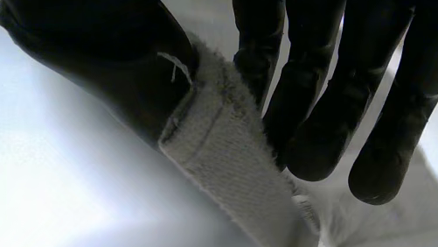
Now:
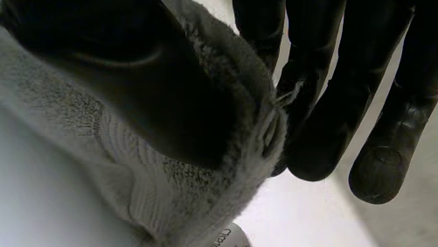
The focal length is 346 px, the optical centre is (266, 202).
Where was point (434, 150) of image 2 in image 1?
out of view
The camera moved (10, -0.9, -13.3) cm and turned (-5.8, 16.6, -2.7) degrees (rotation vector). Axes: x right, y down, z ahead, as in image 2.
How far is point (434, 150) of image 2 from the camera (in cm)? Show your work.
Match in image 1: out of view, so can't triangulate
Depth by eye ≈ 66.2 cm
